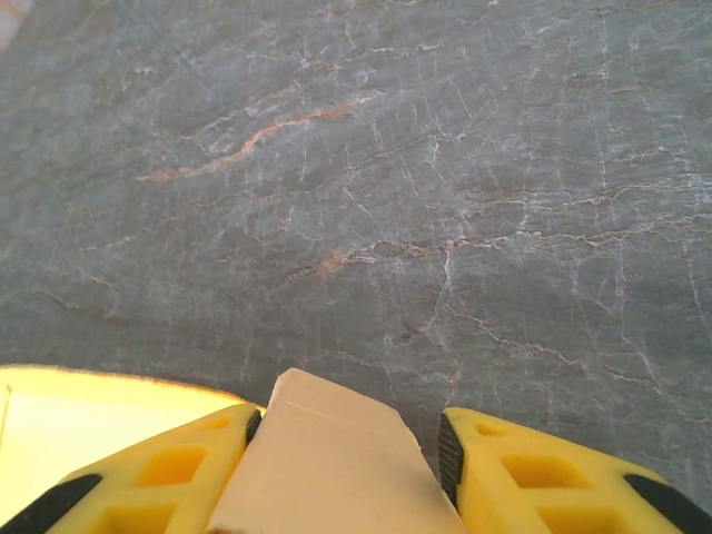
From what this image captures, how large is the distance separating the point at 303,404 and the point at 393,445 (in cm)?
2.4

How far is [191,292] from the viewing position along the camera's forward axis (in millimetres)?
258

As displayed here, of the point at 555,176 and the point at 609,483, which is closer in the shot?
the point at 609,483

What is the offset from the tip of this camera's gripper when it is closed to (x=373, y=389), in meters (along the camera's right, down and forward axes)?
(0.005, 0.021, 0.101)

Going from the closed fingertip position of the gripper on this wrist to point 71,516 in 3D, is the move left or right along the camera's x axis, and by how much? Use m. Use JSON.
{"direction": "left", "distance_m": 0.037}

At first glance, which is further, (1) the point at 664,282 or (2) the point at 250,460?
(1) the point at 664,282

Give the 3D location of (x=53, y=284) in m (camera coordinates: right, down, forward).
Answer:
(-0.224, 0.015, 0.315)

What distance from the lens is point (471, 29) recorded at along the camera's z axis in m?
0.25

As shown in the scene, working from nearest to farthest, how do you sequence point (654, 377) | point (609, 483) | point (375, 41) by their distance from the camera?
point (609, 483)
point (654, 377)
point (375, 41)

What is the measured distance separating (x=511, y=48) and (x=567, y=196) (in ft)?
0.31

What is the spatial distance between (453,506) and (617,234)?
146 millimetres

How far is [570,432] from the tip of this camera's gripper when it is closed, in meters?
0.10

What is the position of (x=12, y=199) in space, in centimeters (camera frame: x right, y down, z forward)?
(-30.9, -5.7, 38.2)

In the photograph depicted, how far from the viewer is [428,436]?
0.585 ft

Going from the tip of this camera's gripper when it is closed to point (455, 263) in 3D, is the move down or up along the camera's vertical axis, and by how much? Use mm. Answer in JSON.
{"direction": "up", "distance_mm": 35}

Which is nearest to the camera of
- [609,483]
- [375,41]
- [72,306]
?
[609,483]

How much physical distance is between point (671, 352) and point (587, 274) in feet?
0.13

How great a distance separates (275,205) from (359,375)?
115mm

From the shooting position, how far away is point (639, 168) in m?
0.18

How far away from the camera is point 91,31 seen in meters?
0.44

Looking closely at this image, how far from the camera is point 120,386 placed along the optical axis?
154 mm

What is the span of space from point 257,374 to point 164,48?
12.18 inches

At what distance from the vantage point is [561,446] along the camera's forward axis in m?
0.07

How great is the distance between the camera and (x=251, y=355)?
0.23 meters

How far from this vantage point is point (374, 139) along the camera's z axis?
245 millimetres

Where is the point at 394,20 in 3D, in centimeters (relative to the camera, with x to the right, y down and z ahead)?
(2.1, -15.4, 27.3)
